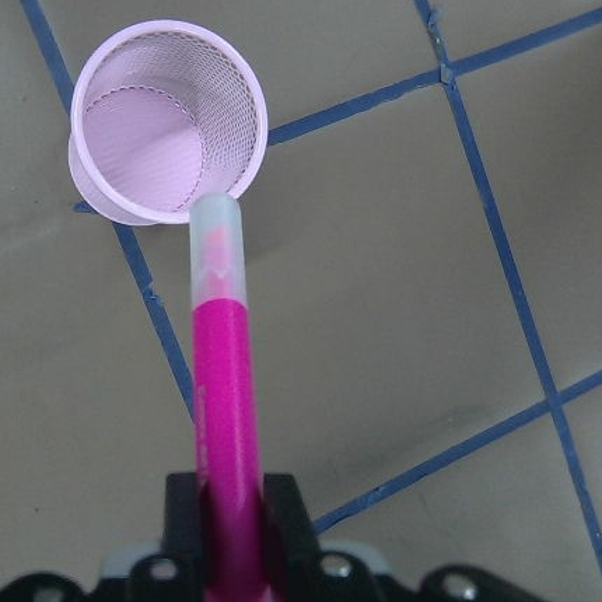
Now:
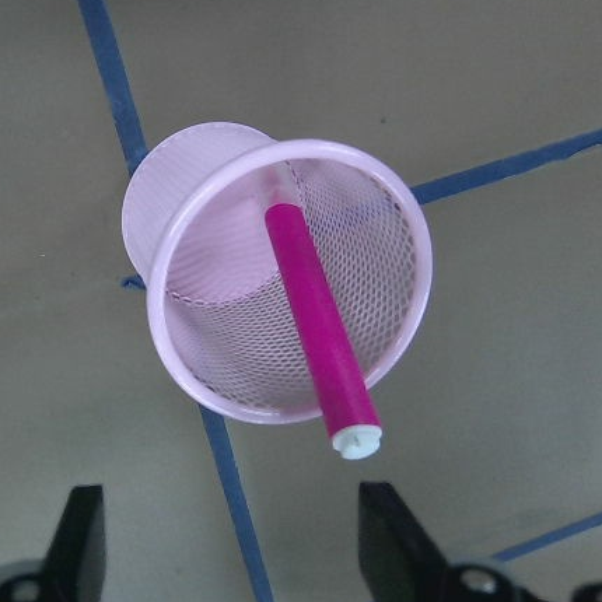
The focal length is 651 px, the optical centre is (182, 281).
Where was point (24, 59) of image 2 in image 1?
out of view
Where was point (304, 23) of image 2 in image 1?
[180, 15]
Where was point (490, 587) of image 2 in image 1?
on the gripper
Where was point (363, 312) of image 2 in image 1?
[234, 160]
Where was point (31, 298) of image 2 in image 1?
[5, 222]
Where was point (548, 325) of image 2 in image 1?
[422, 232]
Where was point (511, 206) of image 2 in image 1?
[364, 136]
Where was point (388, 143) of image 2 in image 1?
hidden
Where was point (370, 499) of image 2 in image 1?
on the gripper
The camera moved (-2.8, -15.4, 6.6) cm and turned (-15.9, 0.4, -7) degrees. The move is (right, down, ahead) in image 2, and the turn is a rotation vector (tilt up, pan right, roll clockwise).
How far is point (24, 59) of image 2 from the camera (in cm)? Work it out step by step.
In image 1: out of view, so can't triangulate
Depth by eye: about 25.0 cm
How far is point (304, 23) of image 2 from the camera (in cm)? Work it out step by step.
In image 1: (180, 15)
Lens distortion: small
Without the rotation = (180, 15) rotated by (15.9, -0.4, 7) degrees = (225, -227)
Shift in y = -227 - 23 = -250 px
Pixels from centre = -227 - 281 = -508 px
Depth = (focal length * move down - pixels from centre * move ahead) / shift = (651 * (-15.4) - (-508) * 6.6) / (-250) = (-10025.4 - (-3352.8)) / (-250) = -6672.6 / (-250) = 26.7 cm
